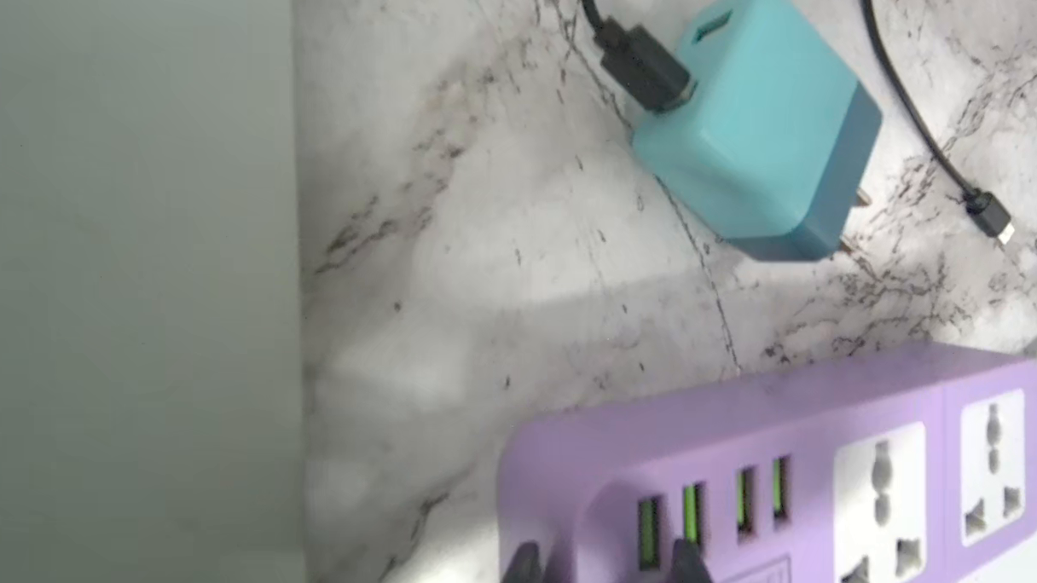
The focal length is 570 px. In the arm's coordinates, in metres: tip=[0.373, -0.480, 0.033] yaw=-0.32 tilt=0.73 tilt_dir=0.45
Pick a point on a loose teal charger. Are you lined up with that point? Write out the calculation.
Loose teal charger: pixel (750, 124)
Going straight down, the gripper lands at: (590, 569)
Gap right in the image ≈ 0.029 m
Gap up in the image ≈ 0.072 m
Image right, in the arm's axes = (cos(yaw), sin(yaw)) = (cos(-0.32), sin(-0.32)) = (0.949, -0.315)
Image up, in the arm's axes = (-sin(yaw), cos(yaw)) = (0.315, 0.949)
Move = gap right · image right + gap up · image up = 0.029 · (0.949, -0.315) + 0.072 · (0.315, 0.949) = (0.050, 0.059) m
New position = tip + move = (0.373, -0.480) + (0.050, 0.059) = (0.423, -0.421) m
Length of the move = √(0.050² + 0.059²) = 0.077 m
Lined up (within 0.02 m)? 0.077 ≥ 0.02, so no
